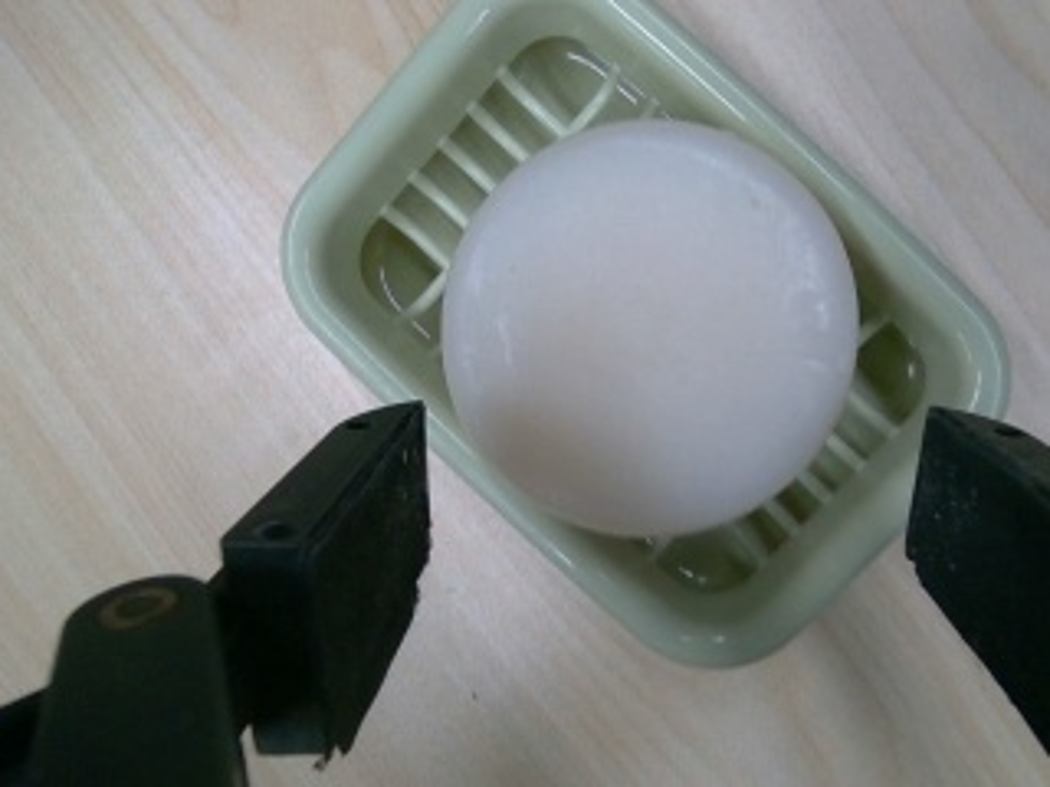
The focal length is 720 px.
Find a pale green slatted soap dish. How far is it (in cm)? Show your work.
Location: (529, 70)
Edge pixels: (390, 87), (888, 539)
Size in the image = sqrt((888 - 390)^2 + (539 - 87)^2) = 673 px
True size: about 12.0 cm
Distance from the camera = focal length * true size / size in the image = 720 * 12.0 / 673 = 12.8 cm
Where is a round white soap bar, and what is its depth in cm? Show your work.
Location: (651, 316)
Edge pixels: (444, 327), (854, 327)
Size in the image = 854 - 444 = 410 px
True size: about 6.2 cm
Distance from the camera = focal length * true size / size in the image = 720 * 6.2 / 410 = 10.9 cm
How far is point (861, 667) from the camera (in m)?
0.157
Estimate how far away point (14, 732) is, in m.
0.056
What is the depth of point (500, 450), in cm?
11.2
